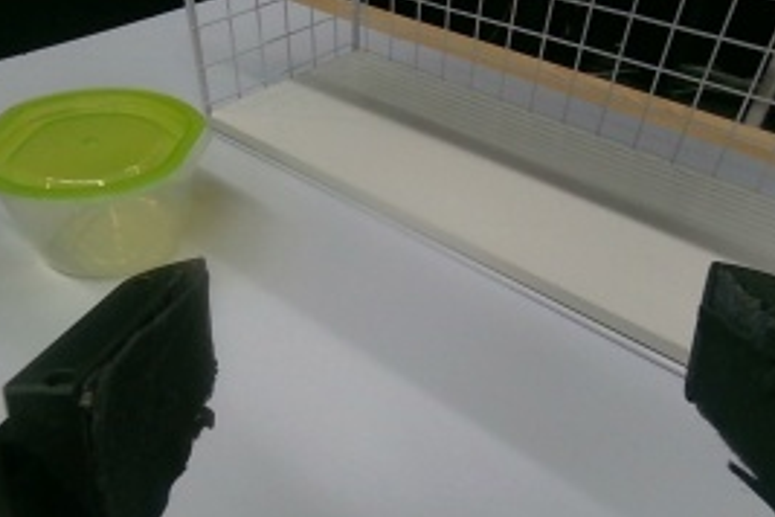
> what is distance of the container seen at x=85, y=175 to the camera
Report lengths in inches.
11.0 in.
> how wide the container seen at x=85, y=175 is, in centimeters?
10.0 cm.
